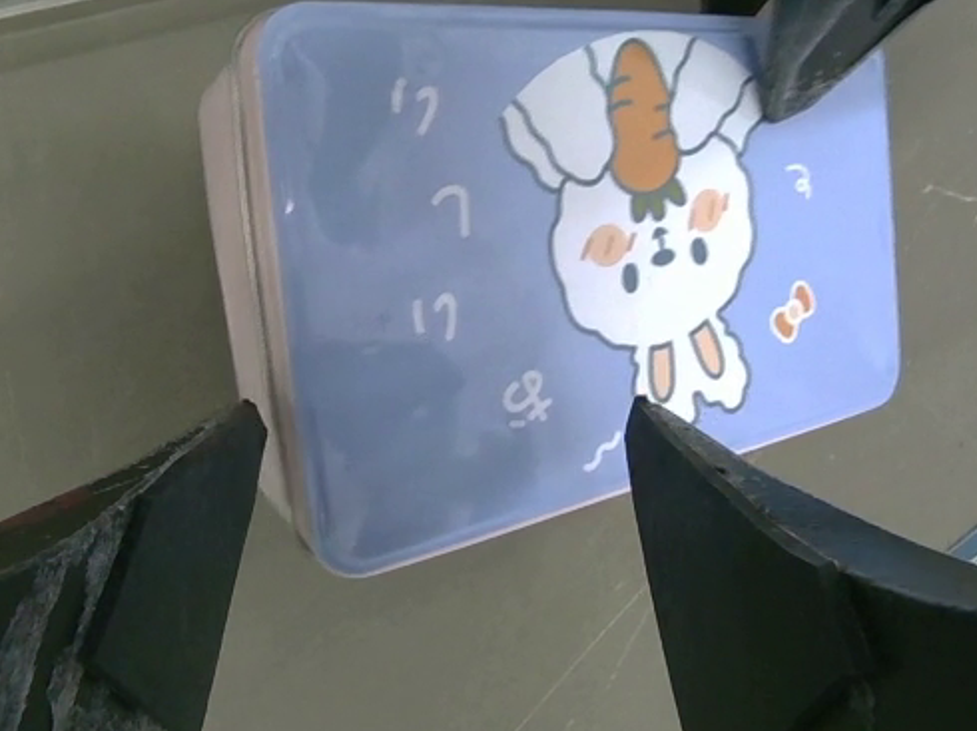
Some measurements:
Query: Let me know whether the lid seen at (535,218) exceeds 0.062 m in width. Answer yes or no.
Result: yes
